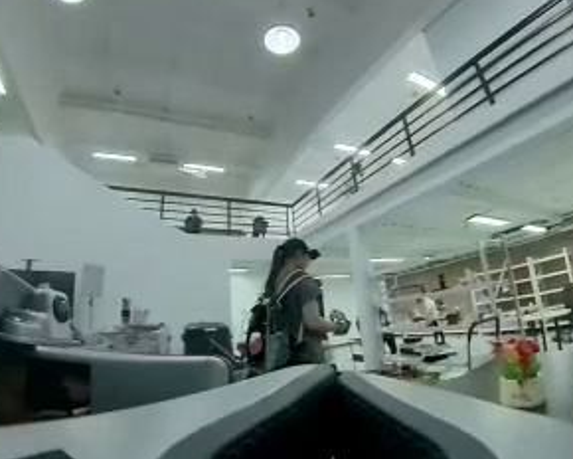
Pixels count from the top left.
Prompt: Could you estimate how far the spot at column 421, row 192 is from the camera?
(1) 7.0m
(2) 3.2m
Response: 2

Prompt: The spot at column 502, row 398 nearer to the lens than the spot at column 528, row 2?
(1) No
(2) Yes
Response: 2

Prompt: What's the distance to the spot at column 186, row 117 from the camera position?
(1) 3.6m
(2) 6.8m
Response: 2

Prompt: What depth would a depth sensor at the camera report for the spot at column 149, row 230?
(1) 18.6m
(2) 1.9m
(3) 8.8m
(4) 4.1m
Response: 4

